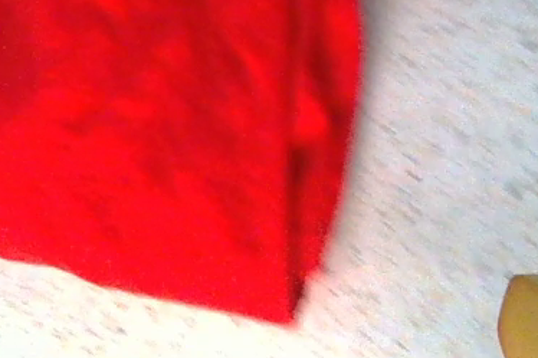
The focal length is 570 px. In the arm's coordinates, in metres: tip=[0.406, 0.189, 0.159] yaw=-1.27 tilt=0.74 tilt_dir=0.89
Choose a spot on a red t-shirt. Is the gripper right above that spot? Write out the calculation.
Red t-shirt: pixel (138, 76)
Spot straight below the gripper: (385, 229)
Gap right in the image ≈ -0.091 m
Gap up in the image ≈ 0.063 m
Image right, in the arm's axes = (cos(yaw), sin(yaw)) = (cos(-1.27), sin(-1.27)) = (0.296, -0.955)
Image up, in the arm's axes = (-sin(yaw), cos(yaw)) = (0.955, 0.296)
Move = gap right * image right + gap up * image up = -0.091 * (0.296, -0.955) + 0.063 * (0.955, 0.296) = (0.033, 0.106) m
New position = tip + move = (0.406, 0.189) + (0.033, 0.106) = (0.439, 0.295) m
Length of the move = sqrt(0.033^2 + 0.106^2) = 0.111 m
Lined up (within 0.02 m)? 0.111 >= 0.02, so no
